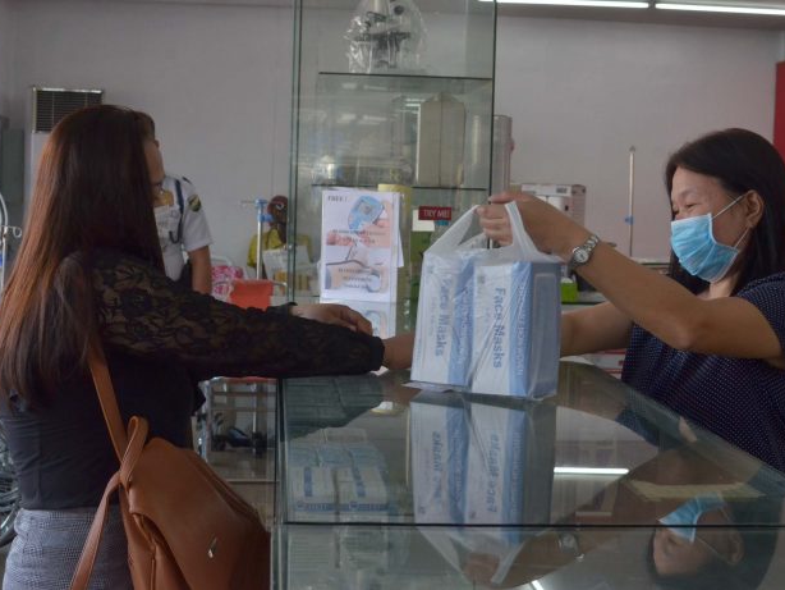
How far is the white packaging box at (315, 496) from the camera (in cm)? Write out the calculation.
Edges: (312, 465), (312, 520)
True size ≈ 5.3 cm
Size in pixels = 520 - 465 = 55 px
Focal length ≈ 1150 px
Depth = focal length · true size / size in pixels = 1150 · 5.3 / 55 = 110.8 cm
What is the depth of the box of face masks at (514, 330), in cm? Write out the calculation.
Edges: (519, 260), (513, 397)
True size ≈ 19.1 cm
Size in pixels = √((519 - 513)² + (397 - 260)²) = 137 px
Depth = focal length · true size / size in pixels = 1150 · 19.1 / 137 = 160.3 cm
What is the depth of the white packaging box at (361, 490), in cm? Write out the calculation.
Edges: (364, 465), (364, 521)
True size ≈ 5.4 cm
Size in pixels = 521 - 465 = 56 px
Depth = focal length · true size / size in pixels = 1150 · 5.4 / 56 = 110.9 cm
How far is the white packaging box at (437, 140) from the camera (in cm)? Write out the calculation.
Edges: (443, 94), (440, 187)
True size ≈ 22.8 cm
Size in pixels = √((443 - 440)² + (187 - 94)²) = 93 px
Depth = focal length · true size / size in pixels = 1150 · 22.8 / 93 = 281.9 cm
